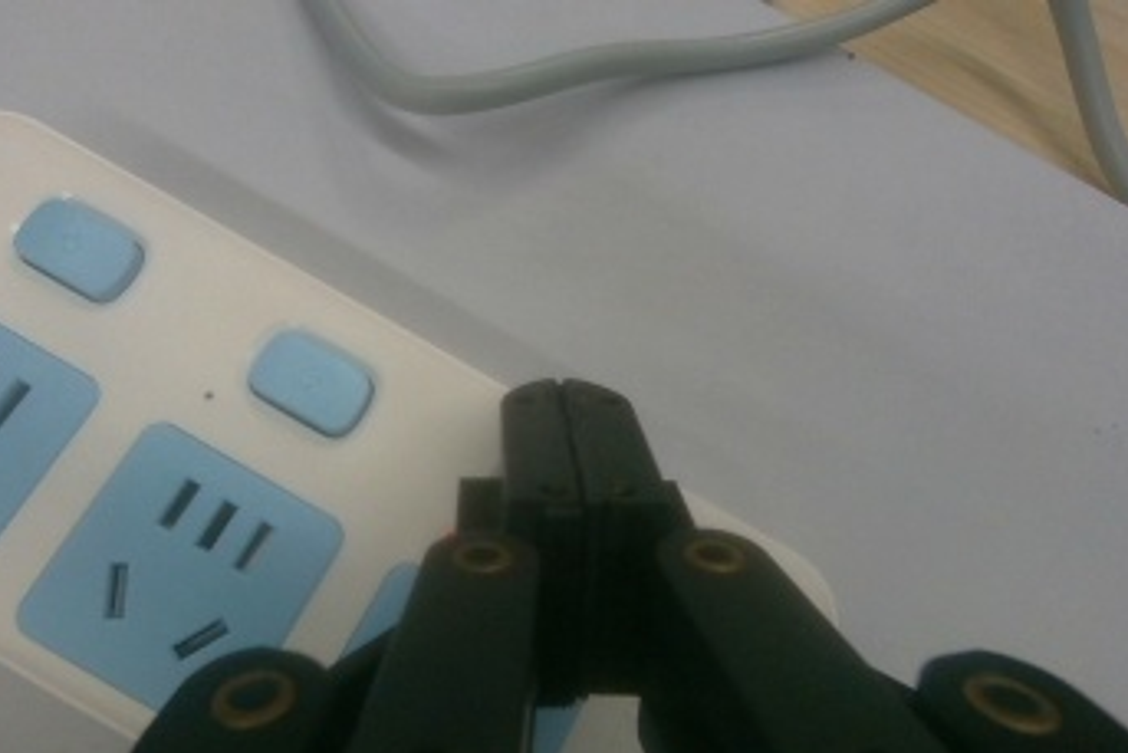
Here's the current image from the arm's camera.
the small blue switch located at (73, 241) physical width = 1.2 cm
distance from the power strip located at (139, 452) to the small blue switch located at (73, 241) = 3.5 cm
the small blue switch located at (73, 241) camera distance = 10.9 cm
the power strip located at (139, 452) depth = 10.4 cm
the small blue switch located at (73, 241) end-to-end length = 1.9 cm
